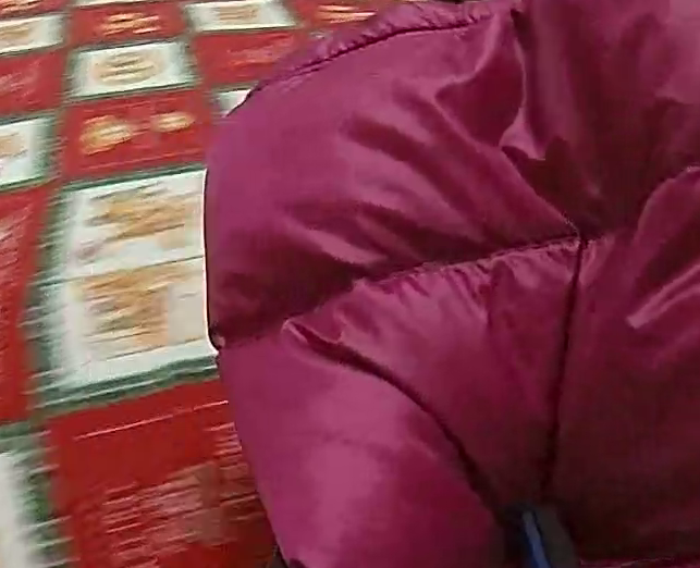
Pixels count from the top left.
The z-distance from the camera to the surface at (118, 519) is 20 cm.
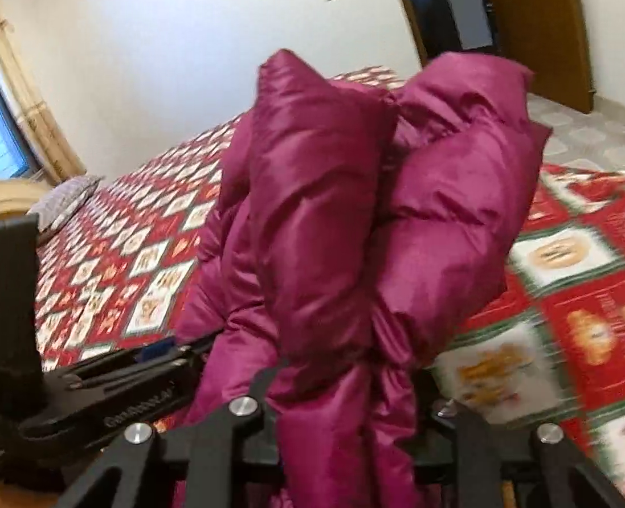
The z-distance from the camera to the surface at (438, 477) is 7 cm.
